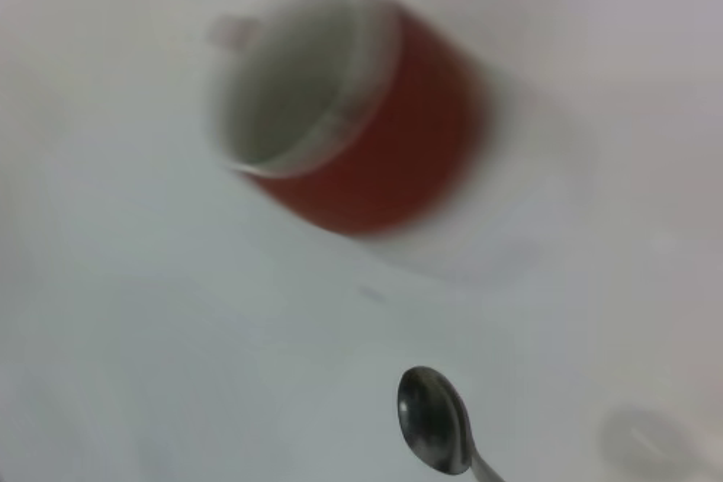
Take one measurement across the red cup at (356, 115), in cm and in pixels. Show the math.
True size ≈ 10.1 cm
Opposite edges: (250, 38), (452, 185)
Size in the image = sqrt((452 - 250)^2 + (185 - 38)^2) = 250 px
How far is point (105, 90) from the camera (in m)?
0.56
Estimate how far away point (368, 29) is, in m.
0.32
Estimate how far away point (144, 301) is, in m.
0.50
